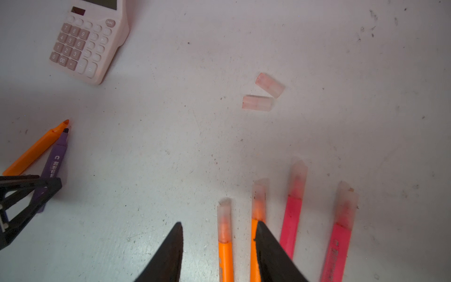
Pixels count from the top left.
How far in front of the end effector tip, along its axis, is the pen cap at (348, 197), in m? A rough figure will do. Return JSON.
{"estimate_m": 0.06}
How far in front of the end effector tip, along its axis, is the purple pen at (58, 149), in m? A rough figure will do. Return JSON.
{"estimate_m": 0.15}
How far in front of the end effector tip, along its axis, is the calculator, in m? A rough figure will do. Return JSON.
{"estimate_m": 0.25}
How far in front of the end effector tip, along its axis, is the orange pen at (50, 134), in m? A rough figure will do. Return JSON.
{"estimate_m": 0.16}
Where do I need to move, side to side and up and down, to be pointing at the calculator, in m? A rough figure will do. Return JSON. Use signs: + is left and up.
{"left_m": 0.20, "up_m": 0.12}
